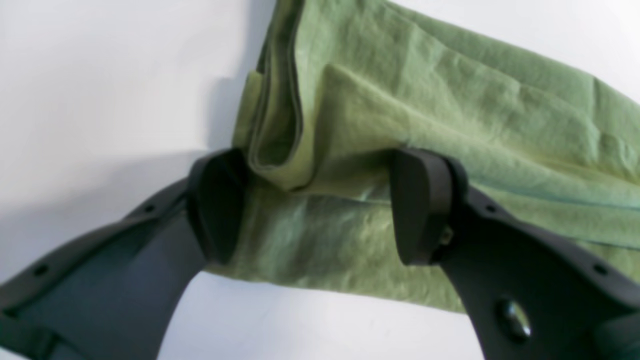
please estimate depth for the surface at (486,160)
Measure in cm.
Somewhere near 13 centimeters.
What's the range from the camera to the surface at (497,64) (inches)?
I'd estimate 6 inches.
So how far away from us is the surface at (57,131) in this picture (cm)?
Somewhere near 12 centimeters.
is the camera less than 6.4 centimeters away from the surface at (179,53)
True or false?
False
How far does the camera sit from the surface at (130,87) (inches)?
5 inches.
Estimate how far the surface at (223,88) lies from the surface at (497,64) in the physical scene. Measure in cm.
Straight line: 14 centimeters.
